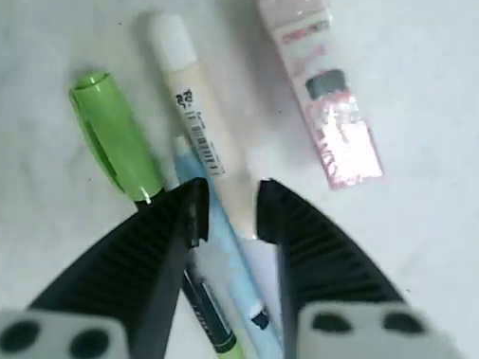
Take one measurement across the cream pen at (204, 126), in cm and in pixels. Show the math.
Actual size ≈ 1.3 cm
Opposite edges: (187, 134), (224, 118)
Size in the image = √((224 − 187)² + (134 − 118)²) = 40 px
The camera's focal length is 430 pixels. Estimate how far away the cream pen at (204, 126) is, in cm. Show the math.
Depth = focal length × actual size ÷ size in the image = 430 × 1.3 ÷ 40 = 14.0 cm
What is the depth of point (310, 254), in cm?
9.7
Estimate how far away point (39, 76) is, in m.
0.136
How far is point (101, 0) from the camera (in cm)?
12.6
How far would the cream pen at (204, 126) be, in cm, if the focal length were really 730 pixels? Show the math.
Depth = focal length × actual size ÷ size in the image = 730 × 1.3 ÷ 40 = 23.7 cm
